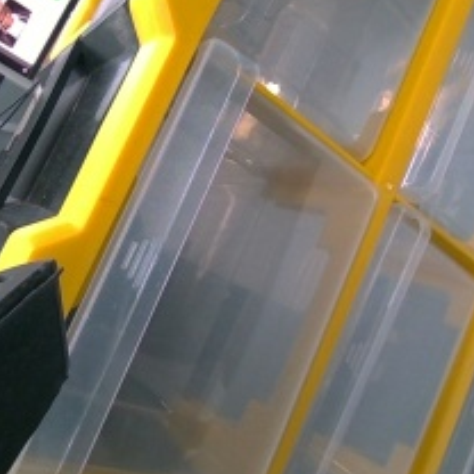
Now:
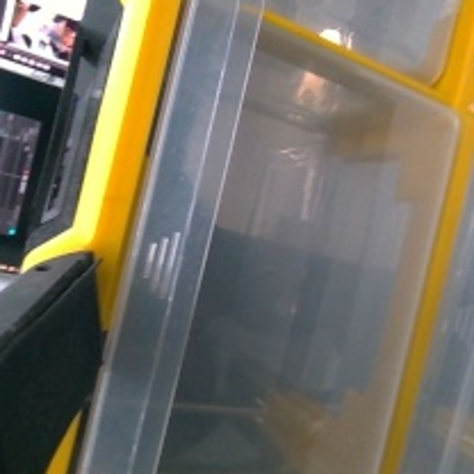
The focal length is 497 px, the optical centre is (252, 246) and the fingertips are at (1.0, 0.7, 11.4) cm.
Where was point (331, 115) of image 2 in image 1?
[275, 165]
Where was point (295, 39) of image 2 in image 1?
[267, 103]
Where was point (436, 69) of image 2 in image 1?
[367, 149]
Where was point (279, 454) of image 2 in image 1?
[178, 448]
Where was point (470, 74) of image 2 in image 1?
[392, 158]
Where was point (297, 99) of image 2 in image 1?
[250, 146]
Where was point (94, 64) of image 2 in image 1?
[83, 76]
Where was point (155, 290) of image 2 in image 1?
[130, 279]
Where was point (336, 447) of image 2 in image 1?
[231, 447]
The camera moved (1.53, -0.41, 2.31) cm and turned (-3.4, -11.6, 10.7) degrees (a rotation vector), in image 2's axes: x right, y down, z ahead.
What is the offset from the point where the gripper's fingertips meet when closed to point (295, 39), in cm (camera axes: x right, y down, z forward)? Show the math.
Same point in image 1: (267, 103)
Lens distortion: small
With the camera's turn undone = (267, 103) rotated by (3.4, 11.6, -10.7) degrees = (339, 57)
Parallax in x = 339 − 295 = 44 px
Pixels from centre = 339 − 252 = 87 px
Depth = (focal length × move right − pixels from centre × move ahead) / parallax = (497 × 1.53 − 87 × 2.31) / 44 = (760.41 − 200.97) / 44 = 559.44 / 44 = 12.7 cm
Right of the camera = (x − centre x) × depth / focal length = (295 − 252) × 12.7 / 497 = 1.1 cm
Down from the camera = (y − centre y) × depth / focal length = (39 − 246) × 12.7 / 497 = -5.3 cm
From the fingertips = (right, down, depth) − fingertips = (1.1, -5.3, 12.7) − (1.0, 0.7, 11.4) = (0.1, -6.0, 1.3) cm
Would the fingertips close on that exact spot? no
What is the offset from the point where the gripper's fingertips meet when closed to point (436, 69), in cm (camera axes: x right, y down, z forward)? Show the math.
Same point in image 1: (367, 149)
Lens distortion: small
With the camera's turn undone = (367, 149) rotated by (3.4, 11.6, -10.7) degrees = (457, 79)
Parallax in x = 457 − 436 = 21 px
Pixels from centre = 457 − 252 = 205 px
Depth = (focal length × move right − pixels from centre × move ahead) / parallax = (497 × 1.53 − 205 × 2.31) / 21 = (760.41 − 473.55) / 21 = 286.86 / 21 = 13.7 cm
Right of the camera = (x − centre x) × depth / focal length = (436 − 252) × 13.7 / 497 = 5.1 cm
Down from the camera = (y − centre y) × depth / focal length = (69 − 246) × 13.7 / 497 = -4.9 cm
From the fingertips = (right, down, depth) − fingertips = (5.1, -4.9, 13.7) − (1.0, 0.7, 11.4) = (4.1, -5.6, 2.3) cm
Would the fingertips close on that exact spot? no
